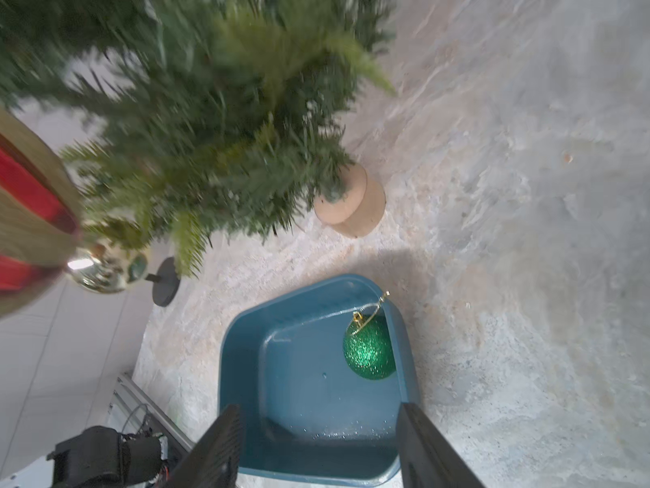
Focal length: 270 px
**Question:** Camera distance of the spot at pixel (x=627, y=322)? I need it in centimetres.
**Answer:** 19.5 centimetres or so.

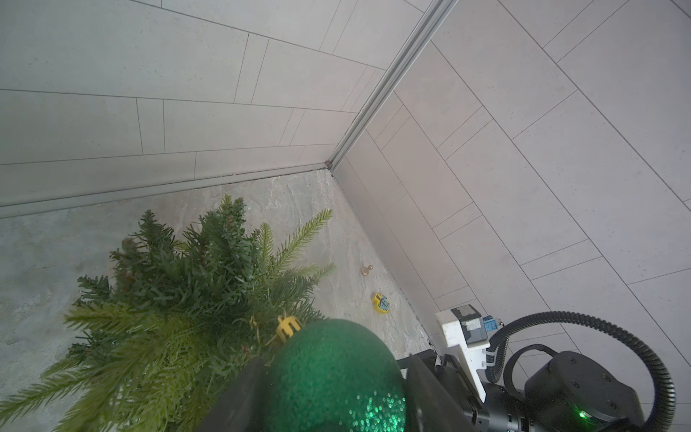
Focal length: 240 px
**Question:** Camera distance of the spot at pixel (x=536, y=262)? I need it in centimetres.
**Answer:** 56.0 centimetres or so.

